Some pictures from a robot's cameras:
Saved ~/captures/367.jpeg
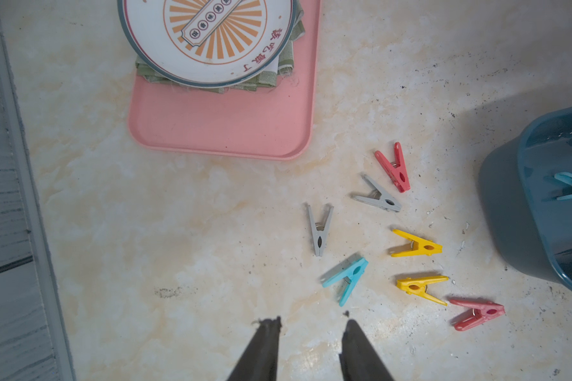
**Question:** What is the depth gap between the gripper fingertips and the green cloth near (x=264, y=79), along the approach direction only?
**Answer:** 9.1 inches

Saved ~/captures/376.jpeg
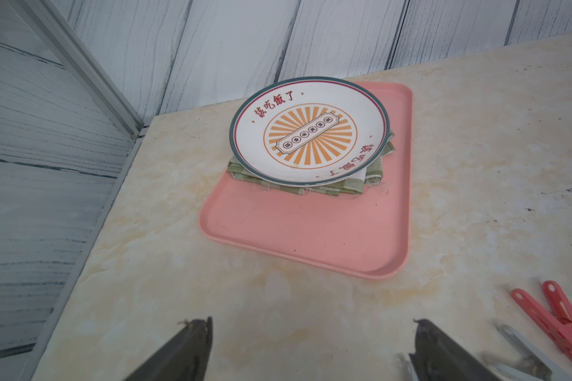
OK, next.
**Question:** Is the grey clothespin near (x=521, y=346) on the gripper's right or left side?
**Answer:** Right

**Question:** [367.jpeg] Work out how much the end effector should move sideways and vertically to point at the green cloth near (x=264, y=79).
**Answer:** Left by 1.8 inches, up by 3.7 inches

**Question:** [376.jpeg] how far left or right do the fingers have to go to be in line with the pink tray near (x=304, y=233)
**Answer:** Right by 0.1 inches

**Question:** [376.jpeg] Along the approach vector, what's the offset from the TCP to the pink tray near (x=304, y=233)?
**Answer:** 4.8 inches

